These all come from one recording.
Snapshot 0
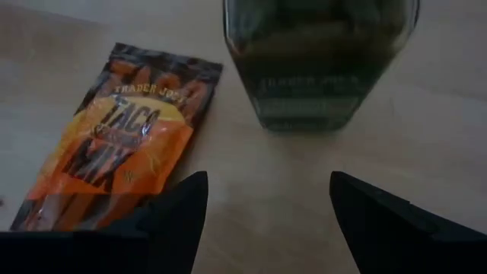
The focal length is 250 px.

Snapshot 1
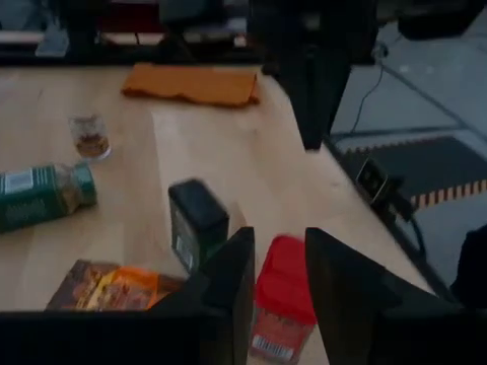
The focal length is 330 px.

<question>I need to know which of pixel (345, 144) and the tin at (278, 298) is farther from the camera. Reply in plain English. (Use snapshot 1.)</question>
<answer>Pixel (345, 144) is the farther one.</answer>
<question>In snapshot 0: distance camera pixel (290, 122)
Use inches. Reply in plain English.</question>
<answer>Maybe 4.3 inches.</answer>
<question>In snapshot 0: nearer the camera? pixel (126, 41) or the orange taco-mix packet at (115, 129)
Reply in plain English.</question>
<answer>Should be the orange taco-mix packet at (115, 129).</answer>
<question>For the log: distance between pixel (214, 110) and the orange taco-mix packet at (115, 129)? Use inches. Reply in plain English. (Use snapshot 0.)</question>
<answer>Approximately 2.2 inches.</answer>
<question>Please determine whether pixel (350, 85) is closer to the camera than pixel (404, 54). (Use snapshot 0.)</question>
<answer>Yes.</answer>
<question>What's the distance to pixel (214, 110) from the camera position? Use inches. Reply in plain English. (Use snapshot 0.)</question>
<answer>I'd estimate 5.6 inches.</answer>
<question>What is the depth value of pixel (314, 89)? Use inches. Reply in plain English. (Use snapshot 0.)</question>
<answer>Depth: 3.0 inches.</answer>
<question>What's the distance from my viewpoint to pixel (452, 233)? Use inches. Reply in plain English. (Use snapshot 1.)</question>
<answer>Approximately 57.5 inches.</answer>
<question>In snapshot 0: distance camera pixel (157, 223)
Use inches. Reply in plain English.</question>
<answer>Close to 2.4 inches.</answer>
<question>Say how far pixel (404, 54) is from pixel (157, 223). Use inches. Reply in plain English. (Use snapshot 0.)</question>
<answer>roughly 5.6 inches</answer>
